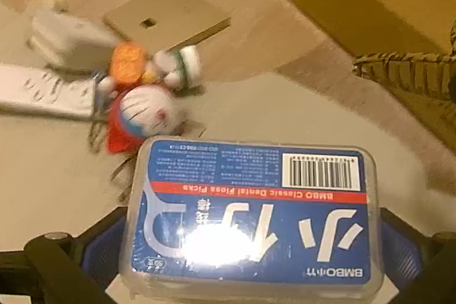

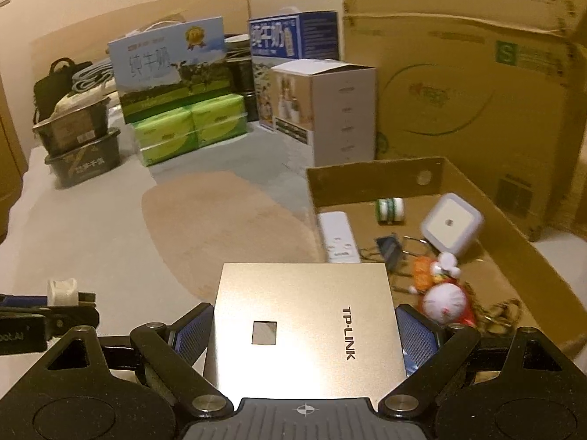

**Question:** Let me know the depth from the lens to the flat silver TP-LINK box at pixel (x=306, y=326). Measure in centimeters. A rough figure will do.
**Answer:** roughly 13 centimetres

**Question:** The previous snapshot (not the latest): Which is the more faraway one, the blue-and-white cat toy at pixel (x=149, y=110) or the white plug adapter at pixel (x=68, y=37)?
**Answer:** the white plug adapter

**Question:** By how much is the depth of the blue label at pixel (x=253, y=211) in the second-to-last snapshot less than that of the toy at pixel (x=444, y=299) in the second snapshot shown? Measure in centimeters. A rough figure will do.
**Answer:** 14 centimetres

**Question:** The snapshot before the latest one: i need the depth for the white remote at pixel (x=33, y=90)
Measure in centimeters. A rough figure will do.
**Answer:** roughly 30 centimetres

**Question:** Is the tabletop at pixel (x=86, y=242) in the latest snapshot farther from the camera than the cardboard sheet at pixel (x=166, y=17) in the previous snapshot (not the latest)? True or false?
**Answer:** true

